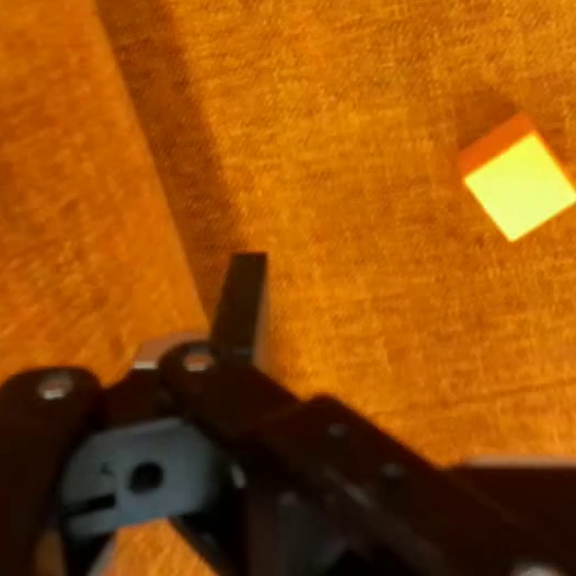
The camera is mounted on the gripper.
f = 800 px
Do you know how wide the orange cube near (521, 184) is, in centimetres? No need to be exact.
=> 3 cm or so.
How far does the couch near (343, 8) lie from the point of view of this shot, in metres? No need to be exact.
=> I'd say 0.25 m.
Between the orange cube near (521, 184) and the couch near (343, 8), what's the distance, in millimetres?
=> 77 mm
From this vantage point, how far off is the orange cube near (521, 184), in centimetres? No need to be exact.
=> Somewhere near 24 cm.
